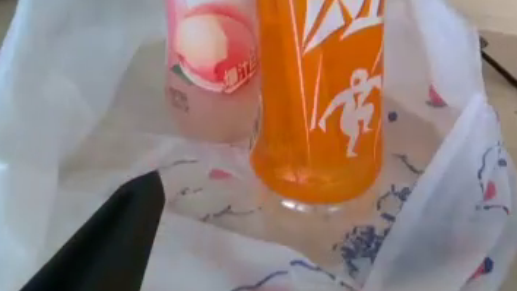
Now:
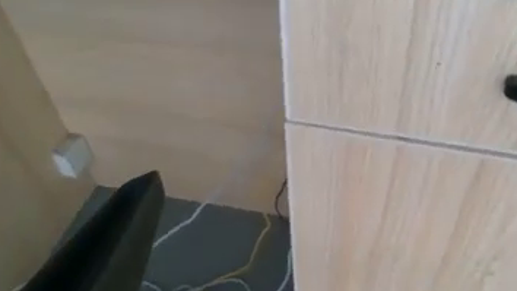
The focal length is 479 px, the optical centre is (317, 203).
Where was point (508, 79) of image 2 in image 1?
out of view
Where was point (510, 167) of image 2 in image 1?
out of view
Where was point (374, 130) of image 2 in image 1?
out of view
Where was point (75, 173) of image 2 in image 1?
out of view
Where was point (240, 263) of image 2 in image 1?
out of view
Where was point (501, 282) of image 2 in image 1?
out of view
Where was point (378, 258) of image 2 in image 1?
out of view
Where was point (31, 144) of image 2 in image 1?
out of view
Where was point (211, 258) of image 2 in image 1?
out of view
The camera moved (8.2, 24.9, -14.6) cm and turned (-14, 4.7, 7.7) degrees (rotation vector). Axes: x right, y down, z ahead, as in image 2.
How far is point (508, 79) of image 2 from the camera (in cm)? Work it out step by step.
In image 1: out of view, so can't triangulate
Depth: about 33.8 cm
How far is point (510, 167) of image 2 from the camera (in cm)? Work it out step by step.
In image 1: out of view, so can't triangulate
Depth: about 41.7 cm
